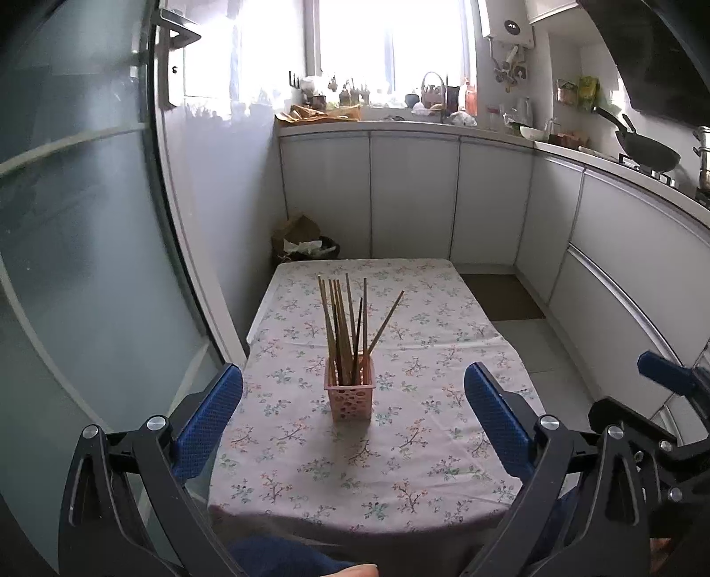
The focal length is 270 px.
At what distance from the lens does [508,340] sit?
3.265 feet

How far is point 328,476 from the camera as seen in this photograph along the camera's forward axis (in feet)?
1.13

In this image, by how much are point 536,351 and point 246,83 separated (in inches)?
58.06

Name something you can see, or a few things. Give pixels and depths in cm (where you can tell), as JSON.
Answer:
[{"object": "glass door", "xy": [80, 231]}, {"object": "wok", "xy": [648, 149]}, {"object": "pink perforated holder", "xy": [349, 391], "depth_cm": 39.3}, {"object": "floral tablecloth", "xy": [422, 444], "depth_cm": 38.8}]

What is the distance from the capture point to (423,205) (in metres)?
1.19

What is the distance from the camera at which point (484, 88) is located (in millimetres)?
1239

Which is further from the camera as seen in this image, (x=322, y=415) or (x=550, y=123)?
(x=550, y=123)

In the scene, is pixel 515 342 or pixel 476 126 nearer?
pixel 515 342

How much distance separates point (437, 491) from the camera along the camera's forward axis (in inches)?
12.38

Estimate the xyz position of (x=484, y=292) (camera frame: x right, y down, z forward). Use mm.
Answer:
(656, 8, 1277)

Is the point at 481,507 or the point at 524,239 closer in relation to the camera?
the point at 481,507

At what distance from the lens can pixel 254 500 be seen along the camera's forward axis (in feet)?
0.98

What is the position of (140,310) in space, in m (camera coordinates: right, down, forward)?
(-0.274, 0.026, 0.270)

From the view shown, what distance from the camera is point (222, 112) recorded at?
58.2 centimetres

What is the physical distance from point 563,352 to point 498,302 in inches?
16.52

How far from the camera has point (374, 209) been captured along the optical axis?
121.9cm

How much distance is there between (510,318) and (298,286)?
940mm

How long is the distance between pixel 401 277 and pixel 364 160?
60.1 cm
